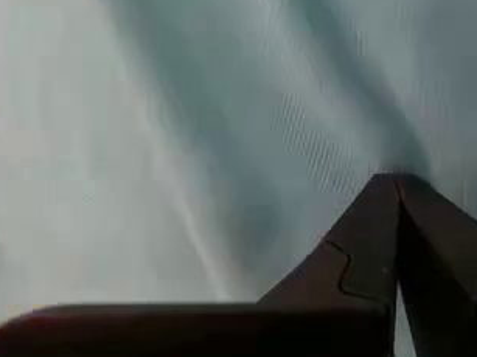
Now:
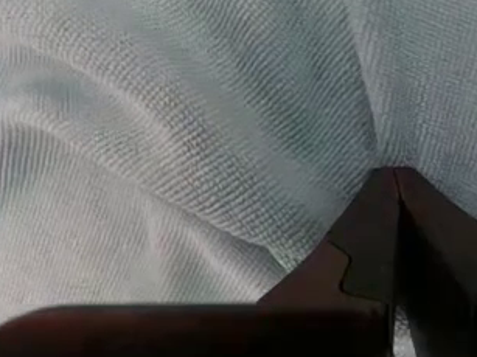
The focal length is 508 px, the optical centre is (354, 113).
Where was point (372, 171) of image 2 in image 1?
moved
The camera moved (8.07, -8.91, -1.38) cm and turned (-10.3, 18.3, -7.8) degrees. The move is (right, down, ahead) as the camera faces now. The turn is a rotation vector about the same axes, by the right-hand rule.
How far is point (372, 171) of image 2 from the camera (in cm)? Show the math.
Same point in image 1: it moved, so can't triangulate
Depth by eye ~ 10.6 cm
